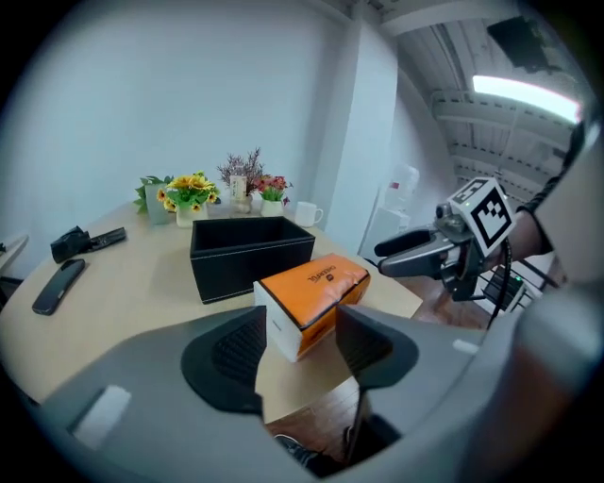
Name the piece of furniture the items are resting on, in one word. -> Table
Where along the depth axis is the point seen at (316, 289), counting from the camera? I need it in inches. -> It's 6.2 inches away.
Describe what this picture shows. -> A gripper's dark jaws are close to an orange and white box beside an open black box on a table, with flowers and a white mug behind and another gripper on the right.
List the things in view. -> An orange and white box, an open black box, potted flowers, a white mug, dark handheld objects, a table and two grippers.
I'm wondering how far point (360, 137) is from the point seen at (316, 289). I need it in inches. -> ~43.5 inches
